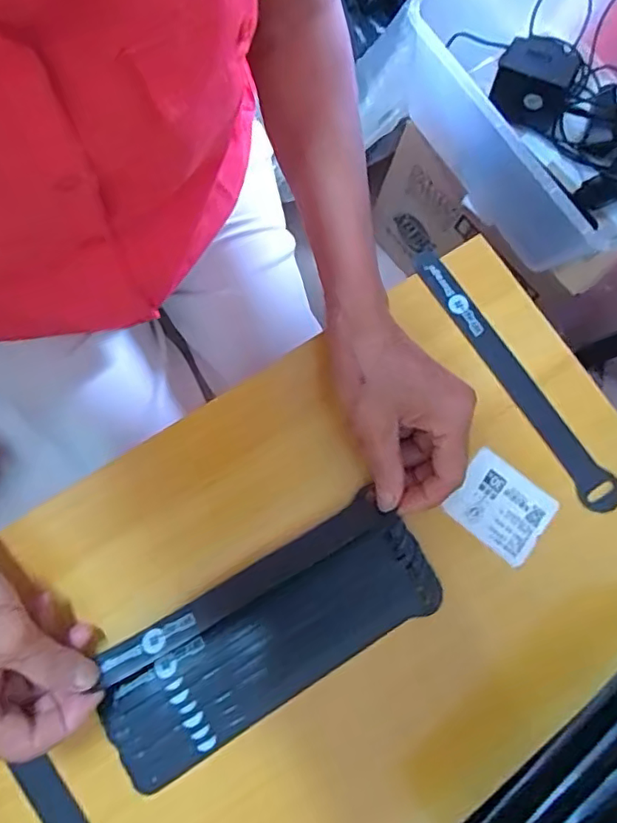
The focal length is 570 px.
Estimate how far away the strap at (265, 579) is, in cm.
33.2
